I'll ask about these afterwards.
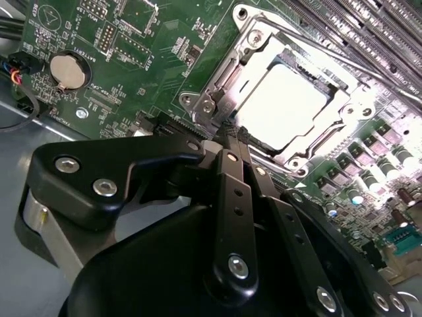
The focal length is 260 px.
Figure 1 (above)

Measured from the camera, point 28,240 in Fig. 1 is 8 centimetres away.
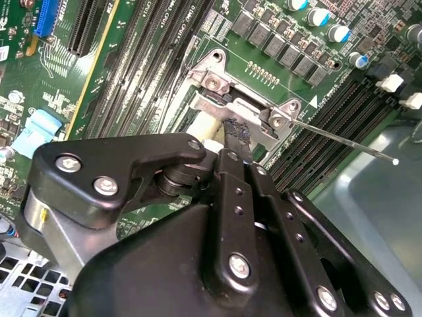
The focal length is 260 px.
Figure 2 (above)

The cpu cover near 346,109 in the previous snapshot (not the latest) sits 15 centimetres from the camera.
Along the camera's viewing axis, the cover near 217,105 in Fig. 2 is 15 centimetres out.
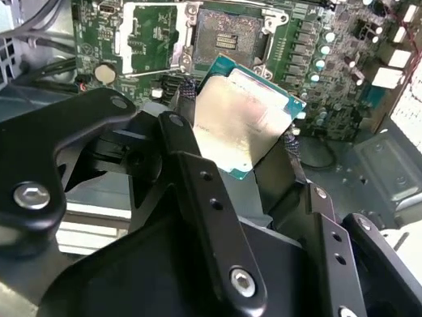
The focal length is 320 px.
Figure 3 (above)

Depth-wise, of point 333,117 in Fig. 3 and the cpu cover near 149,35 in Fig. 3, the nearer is the cpu cover near 149,35 in Fig. 3.
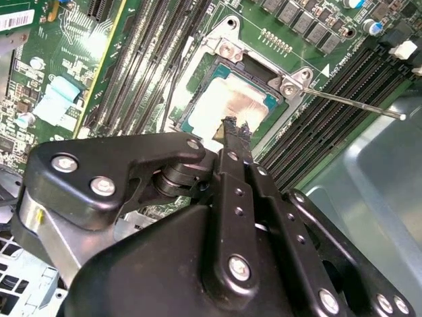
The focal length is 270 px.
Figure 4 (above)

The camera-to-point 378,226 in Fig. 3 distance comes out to 24 centimetres.
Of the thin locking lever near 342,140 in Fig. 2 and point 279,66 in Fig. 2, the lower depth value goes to the thin locking lever near 342,140 in Fig. 2.
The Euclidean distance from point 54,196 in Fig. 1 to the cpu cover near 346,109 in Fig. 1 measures 15 centimetres.
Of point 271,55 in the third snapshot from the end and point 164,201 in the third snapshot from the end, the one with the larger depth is point 271,55 in the third snapshot from the end.
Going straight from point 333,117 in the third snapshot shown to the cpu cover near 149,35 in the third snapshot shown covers 21 centimetres.
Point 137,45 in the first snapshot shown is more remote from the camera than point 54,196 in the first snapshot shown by 8 centimetres.
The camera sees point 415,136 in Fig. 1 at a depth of 16 centimetres.
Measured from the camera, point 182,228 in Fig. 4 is 7 centimetres away.
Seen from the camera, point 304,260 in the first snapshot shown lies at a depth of 7 centimetres.
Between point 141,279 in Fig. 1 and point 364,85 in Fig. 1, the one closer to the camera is point 141,279 in Fig. 1.
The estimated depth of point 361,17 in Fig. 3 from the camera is 28 centimetres.
